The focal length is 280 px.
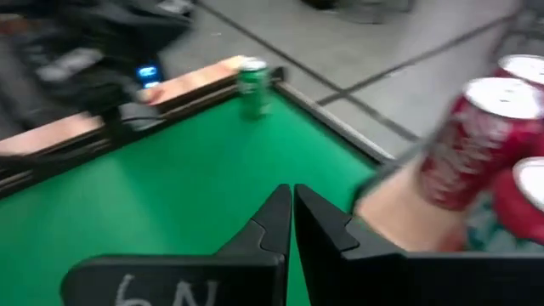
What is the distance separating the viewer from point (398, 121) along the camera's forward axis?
1859mm

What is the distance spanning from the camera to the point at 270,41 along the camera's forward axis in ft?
8.890

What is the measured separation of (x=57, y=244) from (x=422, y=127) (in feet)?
6.358

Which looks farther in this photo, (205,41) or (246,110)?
(205,41)

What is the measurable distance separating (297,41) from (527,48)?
1985 mm

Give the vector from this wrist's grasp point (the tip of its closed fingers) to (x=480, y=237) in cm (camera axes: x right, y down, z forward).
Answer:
(13.1, 4.1, 7.5)

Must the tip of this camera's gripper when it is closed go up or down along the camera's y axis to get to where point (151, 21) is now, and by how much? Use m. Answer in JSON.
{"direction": "up", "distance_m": 0.125}

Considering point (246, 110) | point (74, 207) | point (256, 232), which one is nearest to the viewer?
point (256, 232)

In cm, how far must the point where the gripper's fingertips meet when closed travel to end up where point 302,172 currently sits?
41.0

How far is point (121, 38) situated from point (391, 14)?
353.1cm

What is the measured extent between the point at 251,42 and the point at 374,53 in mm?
1162

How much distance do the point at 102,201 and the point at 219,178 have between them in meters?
0.206

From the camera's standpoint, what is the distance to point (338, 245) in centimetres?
6.2

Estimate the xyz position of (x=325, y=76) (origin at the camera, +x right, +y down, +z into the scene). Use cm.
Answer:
(45.7, -60.6, 226.5)

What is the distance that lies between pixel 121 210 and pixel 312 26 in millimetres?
2908

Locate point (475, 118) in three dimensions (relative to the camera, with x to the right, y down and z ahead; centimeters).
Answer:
(16.4, -2.5, 21.8)

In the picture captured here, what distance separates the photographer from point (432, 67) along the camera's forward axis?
230.9 centimetres

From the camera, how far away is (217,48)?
261.7cm

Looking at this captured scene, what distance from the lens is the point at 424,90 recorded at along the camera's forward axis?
6.847 ft

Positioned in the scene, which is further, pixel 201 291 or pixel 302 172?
pixel 302 172

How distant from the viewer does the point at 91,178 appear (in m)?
0.517

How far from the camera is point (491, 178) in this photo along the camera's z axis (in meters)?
0.240

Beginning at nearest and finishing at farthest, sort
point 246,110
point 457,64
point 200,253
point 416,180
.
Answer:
point 416,180, point 200,253, point 246,110, point 457,64

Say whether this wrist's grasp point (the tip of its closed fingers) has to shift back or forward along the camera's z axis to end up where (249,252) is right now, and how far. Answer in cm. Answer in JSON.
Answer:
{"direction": "back", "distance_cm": 5.1}

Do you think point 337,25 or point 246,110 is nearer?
point 246,110

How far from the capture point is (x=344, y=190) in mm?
485

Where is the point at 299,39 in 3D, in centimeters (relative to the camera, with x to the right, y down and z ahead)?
(29.0, -109.1, 272.4)
